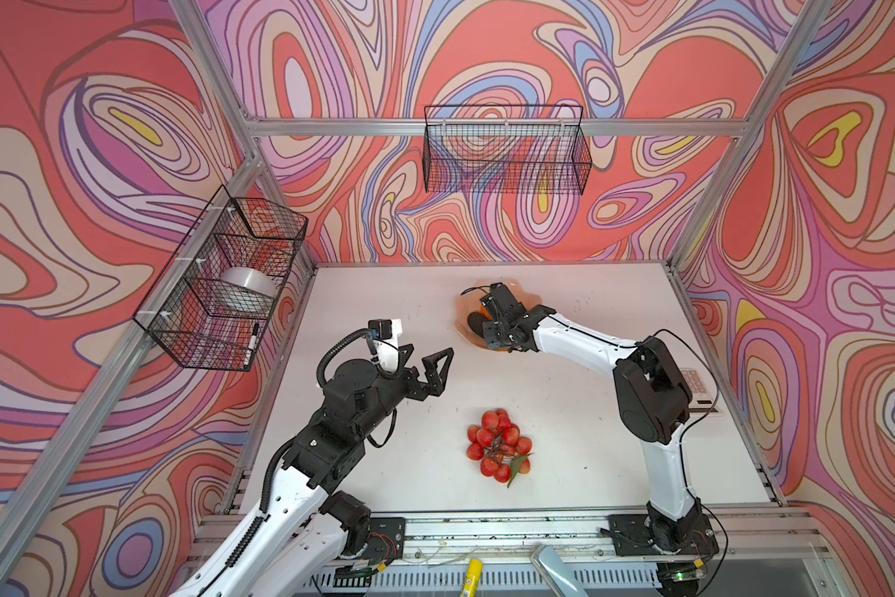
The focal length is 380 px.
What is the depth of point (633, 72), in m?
0.865
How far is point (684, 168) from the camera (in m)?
1.040
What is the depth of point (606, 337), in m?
0.598
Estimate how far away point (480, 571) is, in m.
0.707
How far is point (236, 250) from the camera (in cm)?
78.1
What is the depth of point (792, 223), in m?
0.812
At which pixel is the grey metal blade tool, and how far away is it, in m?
(546, 558), 0.683 m
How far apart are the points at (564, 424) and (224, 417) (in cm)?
77.4
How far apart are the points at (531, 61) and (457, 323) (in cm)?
64.2
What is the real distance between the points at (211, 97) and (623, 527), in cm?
124.4
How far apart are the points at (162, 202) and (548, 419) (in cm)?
89.4
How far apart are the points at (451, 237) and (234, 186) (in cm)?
58.6
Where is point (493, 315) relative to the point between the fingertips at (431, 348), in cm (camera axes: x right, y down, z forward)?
12.0, -5.8, 6.7
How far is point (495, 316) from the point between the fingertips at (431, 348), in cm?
15.1
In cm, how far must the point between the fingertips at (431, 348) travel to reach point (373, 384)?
19.9
